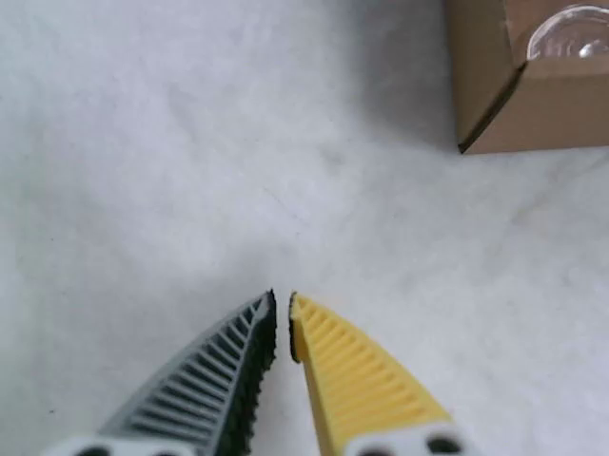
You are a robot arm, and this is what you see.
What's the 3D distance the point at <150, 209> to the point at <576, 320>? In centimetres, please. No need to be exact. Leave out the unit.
18
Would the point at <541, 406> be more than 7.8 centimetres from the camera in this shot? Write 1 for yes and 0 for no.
1
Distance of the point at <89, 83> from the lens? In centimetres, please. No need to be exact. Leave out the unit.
20
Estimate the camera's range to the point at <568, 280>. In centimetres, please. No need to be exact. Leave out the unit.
17
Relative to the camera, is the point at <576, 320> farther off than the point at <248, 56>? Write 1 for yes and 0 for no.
0
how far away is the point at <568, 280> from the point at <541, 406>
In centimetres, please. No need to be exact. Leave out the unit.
5
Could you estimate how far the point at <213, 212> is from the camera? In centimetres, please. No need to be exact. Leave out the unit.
19
